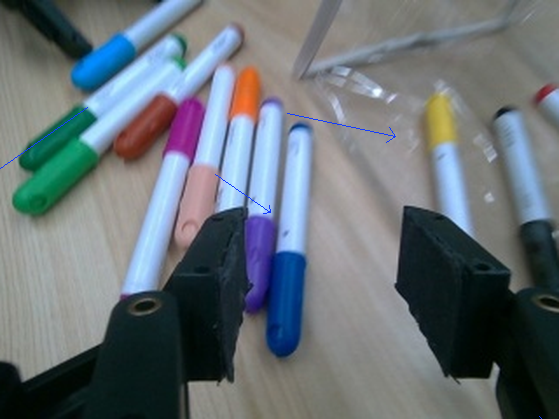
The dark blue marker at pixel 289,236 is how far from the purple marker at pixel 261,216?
0.7 inches.
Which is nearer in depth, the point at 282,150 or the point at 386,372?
The point at 386,372.
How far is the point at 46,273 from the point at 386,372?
6.7 inches.
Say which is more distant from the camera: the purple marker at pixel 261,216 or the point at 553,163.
The point at 553,163.
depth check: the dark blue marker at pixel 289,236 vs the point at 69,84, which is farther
The point at 69,84.
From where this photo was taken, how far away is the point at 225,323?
3.0 inches.
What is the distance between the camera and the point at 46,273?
7.4 inches.
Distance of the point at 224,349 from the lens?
2.9 inches.
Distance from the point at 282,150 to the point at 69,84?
5.8 inches.
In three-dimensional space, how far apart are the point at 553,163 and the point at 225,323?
10.4 inches.
